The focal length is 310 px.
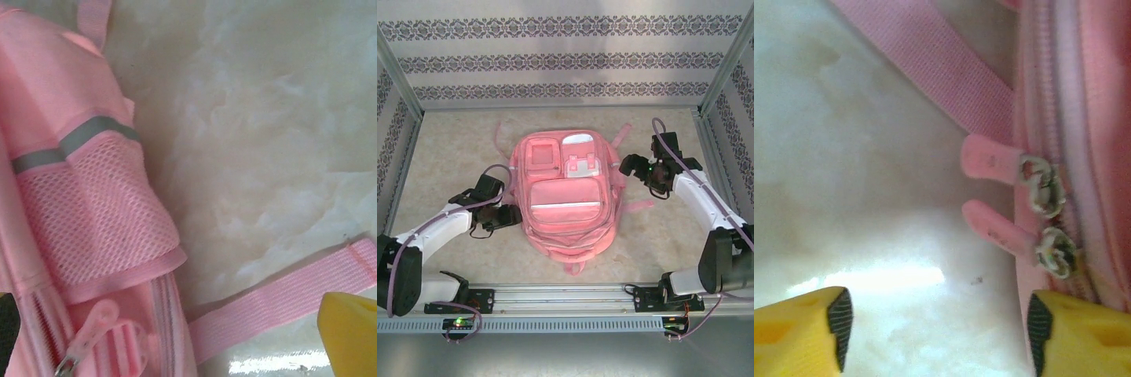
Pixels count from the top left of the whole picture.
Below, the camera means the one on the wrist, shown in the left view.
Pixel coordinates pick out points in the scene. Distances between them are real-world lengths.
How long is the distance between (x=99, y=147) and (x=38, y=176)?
1.40 inches

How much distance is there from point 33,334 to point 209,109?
16.6 cm

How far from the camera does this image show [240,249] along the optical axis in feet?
0.683

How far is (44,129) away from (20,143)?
0.60 inches

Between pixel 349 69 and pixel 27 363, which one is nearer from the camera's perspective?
pixel 27 363

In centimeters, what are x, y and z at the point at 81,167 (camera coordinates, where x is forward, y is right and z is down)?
(15.6, -5.5, -1.1)

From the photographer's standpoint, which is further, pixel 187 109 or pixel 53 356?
pixel 187 109

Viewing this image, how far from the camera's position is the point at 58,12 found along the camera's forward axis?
0.815 ft

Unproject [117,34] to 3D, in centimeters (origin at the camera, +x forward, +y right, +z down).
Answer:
(23.0, -5.4, -11.7)

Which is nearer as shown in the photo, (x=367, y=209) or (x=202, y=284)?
(x=367, y=209)

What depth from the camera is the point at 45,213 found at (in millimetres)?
152

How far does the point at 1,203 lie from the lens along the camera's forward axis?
14.1 cm

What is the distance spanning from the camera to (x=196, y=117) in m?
0.214

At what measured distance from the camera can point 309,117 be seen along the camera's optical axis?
19.2 cm

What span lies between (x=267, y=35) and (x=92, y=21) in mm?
136

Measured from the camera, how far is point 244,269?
20.8cm

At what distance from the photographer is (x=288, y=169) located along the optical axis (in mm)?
197
